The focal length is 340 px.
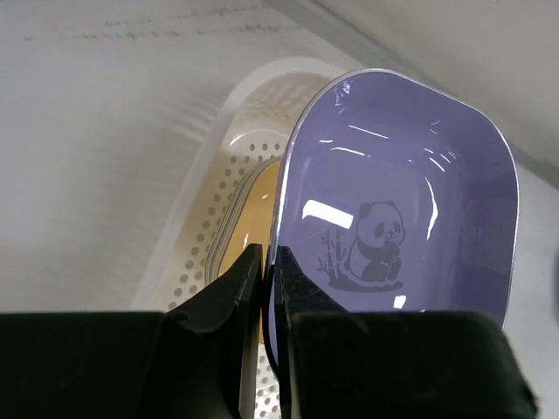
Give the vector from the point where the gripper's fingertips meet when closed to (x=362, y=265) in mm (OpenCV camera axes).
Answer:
(53, 14, 50)

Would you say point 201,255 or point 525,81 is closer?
point 201,255

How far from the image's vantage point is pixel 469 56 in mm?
346

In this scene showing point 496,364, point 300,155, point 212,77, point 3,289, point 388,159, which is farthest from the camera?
point 212,77

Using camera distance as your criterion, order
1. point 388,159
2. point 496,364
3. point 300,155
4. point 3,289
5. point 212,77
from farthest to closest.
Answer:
point 212,77
point 3,289
point 388,159
point 300,155
point 496,364

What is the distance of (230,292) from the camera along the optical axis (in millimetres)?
91

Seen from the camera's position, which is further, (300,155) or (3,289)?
(3,289)

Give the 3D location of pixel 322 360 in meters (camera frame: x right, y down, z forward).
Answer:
(0.004, 0.013, 0.030)

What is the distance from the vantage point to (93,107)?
0.815 ft

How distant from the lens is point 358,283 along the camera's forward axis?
197mm

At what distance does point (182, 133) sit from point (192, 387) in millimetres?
255

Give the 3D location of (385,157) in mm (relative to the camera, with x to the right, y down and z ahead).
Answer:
(62, -34, 205)

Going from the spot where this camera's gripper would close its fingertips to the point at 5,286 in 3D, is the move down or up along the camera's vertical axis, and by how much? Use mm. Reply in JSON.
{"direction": "down", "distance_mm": 33}

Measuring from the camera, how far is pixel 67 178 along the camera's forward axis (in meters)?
0.243

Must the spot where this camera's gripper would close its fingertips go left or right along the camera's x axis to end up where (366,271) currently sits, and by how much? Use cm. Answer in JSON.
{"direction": "right", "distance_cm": 5.5}

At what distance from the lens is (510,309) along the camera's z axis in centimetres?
47.9

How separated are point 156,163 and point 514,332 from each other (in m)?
0.527

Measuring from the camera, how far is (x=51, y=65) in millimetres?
237

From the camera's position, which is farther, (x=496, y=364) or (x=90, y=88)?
(x=90, y=88)

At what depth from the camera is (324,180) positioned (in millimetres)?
193

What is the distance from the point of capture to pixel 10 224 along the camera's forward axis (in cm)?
23.0

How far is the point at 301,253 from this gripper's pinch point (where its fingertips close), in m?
0.041

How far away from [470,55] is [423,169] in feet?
0.703

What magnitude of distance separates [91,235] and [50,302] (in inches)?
2.13

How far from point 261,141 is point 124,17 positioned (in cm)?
14.0

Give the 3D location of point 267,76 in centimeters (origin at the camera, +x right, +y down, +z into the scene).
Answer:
(-0.9, -8.7, 21.6)

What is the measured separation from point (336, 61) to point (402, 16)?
0.072m
